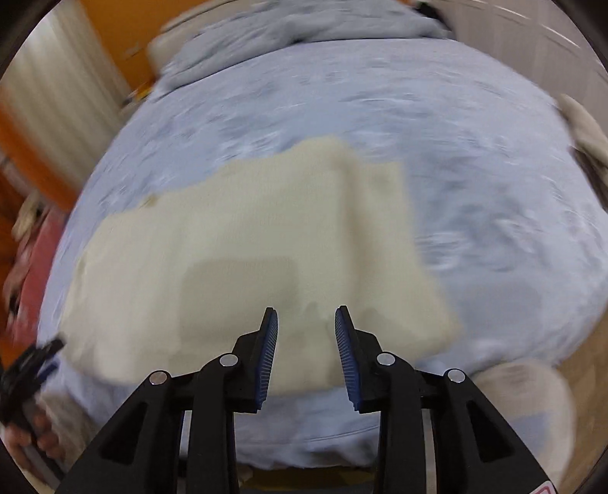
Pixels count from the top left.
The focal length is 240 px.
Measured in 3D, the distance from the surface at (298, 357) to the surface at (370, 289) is 77 mm.
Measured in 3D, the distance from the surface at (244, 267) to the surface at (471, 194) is 260 mm.
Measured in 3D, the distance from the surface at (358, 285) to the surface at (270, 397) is 120 mm.
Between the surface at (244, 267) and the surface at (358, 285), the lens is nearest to the surface at (358, 285).
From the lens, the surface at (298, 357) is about 167 mm away.
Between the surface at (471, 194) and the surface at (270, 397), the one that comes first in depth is the surface at (270, 397).
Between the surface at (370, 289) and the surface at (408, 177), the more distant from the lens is the surface at (408, 177).
